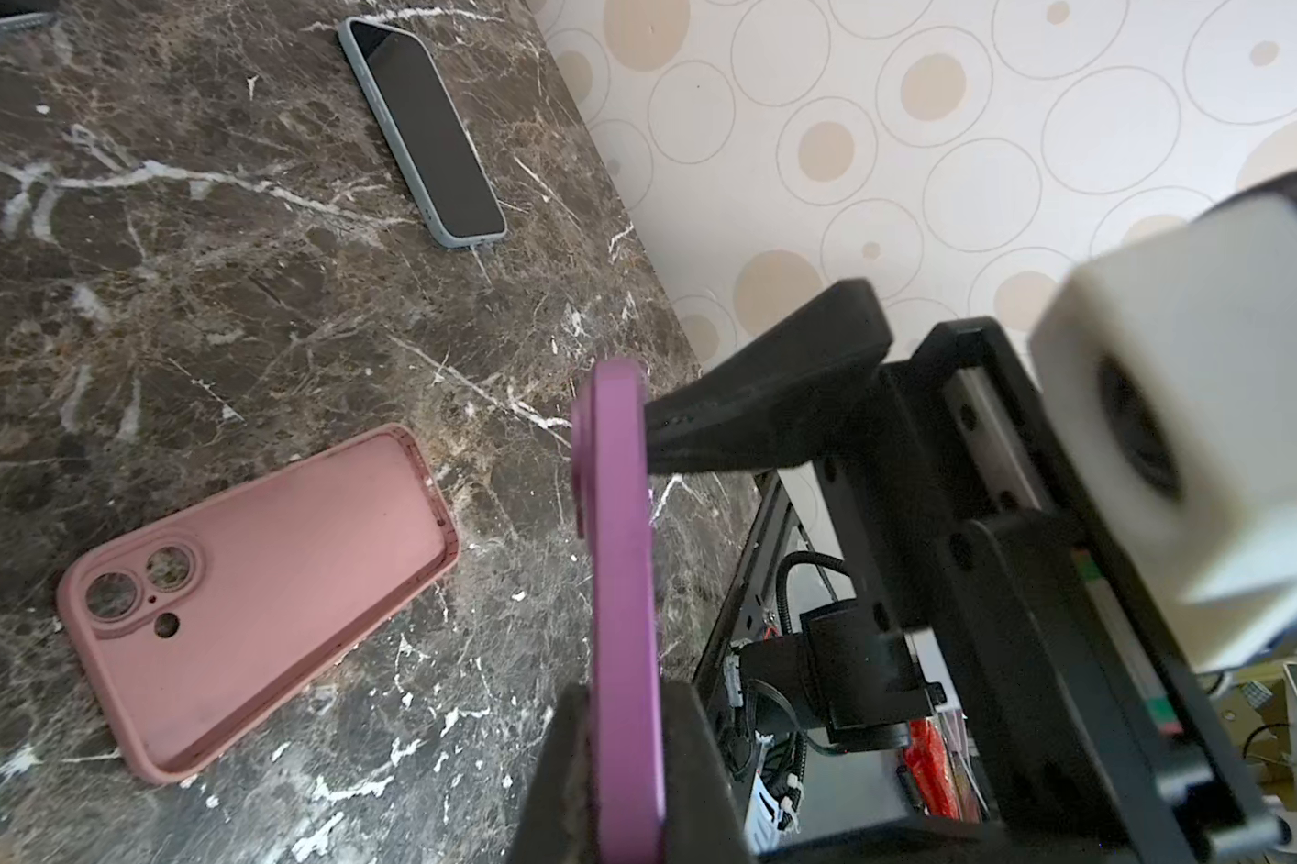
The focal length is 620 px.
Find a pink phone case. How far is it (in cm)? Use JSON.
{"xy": [282, 585], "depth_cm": 24.4}
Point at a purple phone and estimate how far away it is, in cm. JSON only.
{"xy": [613, 624], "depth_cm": 7.6}
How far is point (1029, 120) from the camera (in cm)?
58.1
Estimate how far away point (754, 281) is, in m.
0.724
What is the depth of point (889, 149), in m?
0.634
